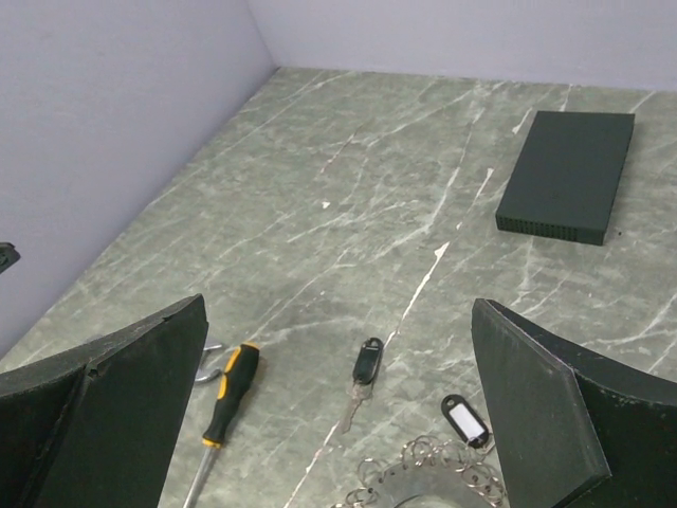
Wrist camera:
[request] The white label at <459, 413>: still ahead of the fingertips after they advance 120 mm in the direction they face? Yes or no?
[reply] No
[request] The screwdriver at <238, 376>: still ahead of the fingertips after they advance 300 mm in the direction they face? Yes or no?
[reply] No
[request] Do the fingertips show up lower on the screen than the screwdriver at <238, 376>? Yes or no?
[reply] No
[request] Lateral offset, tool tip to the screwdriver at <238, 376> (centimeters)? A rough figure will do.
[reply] 11 left
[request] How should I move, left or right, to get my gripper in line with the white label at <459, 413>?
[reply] right
